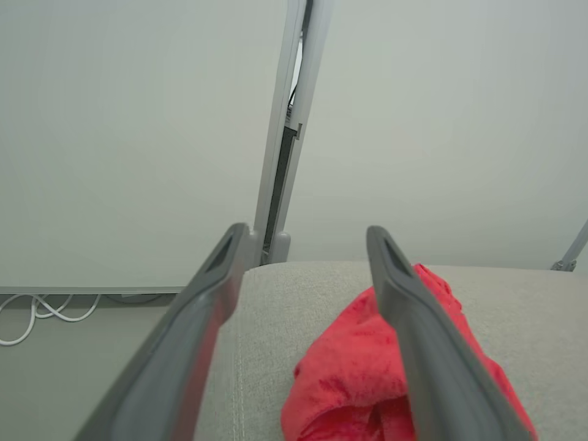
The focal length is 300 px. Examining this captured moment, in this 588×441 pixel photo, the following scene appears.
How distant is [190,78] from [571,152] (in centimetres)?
102.1

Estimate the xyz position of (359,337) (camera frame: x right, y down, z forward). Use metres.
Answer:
(0.047, 0.086, 0.216)

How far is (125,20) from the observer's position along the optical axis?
47.4 centimetres

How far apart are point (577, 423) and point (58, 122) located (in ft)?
2.594

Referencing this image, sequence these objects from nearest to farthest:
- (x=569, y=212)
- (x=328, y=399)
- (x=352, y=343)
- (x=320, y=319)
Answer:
(x=328, y=399), (x=352, y=343), (x=320, y=319), (x=569, y=212)

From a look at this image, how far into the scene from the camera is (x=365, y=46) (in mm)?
567

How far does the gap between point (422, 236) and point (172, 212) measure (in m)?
0.649

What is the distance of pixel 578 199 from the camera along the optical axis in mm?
900

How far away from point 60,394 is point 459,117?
99.2 centimetres

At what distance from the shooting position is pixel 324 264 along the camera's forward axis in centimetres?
44.6

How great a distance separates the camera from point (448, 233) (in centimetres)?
84.7

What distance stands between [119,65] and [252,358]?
51.0cm

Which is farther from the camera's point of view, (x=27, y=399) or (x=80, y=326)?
(x=80, y=326)

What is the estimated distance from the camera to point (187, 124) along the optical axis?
568mm

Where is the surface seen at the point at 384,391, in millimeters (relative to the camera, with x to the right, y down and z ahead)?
(54, 103, 175)

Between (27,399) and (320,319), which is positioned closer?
(320,319)

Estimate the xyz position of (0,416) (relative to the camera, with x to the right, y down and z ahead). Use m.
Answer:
(-0.490, 0.327, 0.489)

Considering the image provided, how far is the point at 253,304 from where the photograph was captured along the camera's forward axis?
1.162ft

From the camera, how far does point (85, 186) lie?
0.580 m

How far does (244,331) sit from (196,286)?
0.867 feet

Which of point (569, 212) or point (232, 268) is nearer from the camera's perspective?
point (232, 268)

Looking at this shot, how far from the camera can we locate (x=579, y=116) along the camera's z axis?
0.746 meters

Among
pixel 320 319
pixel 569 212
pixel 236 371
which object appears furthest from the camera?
pixel 569 212
